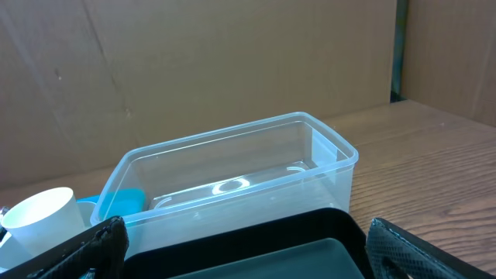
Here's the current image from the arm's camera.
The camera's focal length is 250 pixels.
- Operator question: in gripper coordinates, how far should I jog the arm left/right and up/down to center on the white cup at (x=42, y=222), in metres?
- left: 0.239 metres and down: 0.139 metres
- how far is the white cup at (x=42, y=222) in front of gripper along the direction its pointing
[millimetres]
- 151 millimetres
